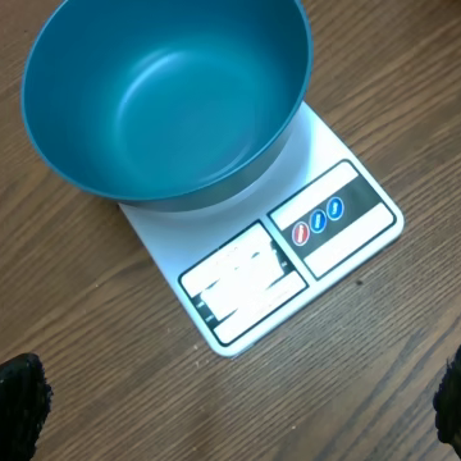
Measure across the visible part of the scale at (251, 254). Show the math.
Physical size ≈ 15.2 cm
Opposite edges: (171, 285), (360, 162)
Apparent size = √((360 - 171)² + (285 - 162)²) = 225 px
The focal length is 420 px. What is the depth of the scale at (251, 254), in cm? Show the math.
Distance = focal length · physical size / apparent size = 420 · 15.2 / 225 = 28.4 cm
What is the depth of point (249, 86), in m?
0.292
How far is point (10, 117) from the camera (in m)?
0.365
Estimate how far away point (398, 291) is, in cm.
27.3
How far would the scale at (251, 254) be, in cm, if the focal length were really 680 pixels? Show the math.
Distance = focal length · physical size / apparent size = 680 · 15.2 / 225 = 45.9 cm
